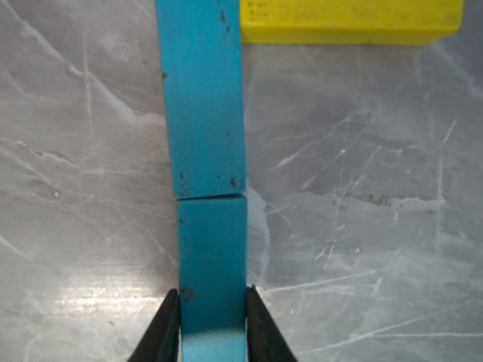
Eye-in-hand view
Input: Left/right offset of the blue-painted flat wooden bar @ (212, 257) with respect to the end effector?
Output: With respect to the gripper tips, the lateral displacement of the blue-painted flat wooden bar @ (212, 257) is 0.1 centimeters left.
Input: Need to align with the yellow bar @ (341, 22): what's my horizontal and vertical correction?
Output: To aim the arm at the yellow bar @ (341, 22), jog it 4.8 centimeters right and 10.3 centimeters up.
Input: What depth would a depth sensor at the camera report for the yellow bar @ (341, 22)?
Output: The yellow bar @ (341, 22) has a depth from the camera of 7.9 centimeters.
